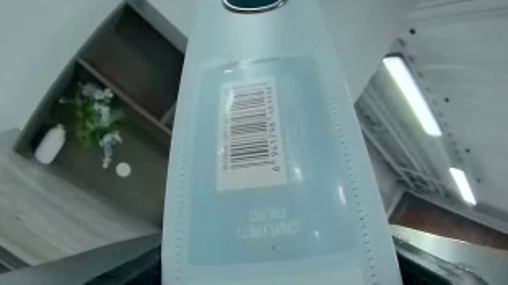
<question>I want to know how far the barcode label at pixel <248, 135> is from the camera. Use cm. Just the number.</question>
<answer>8.9</answer>
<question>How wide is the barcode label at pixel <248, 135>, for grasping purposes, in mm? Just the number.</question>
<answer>23</answer>
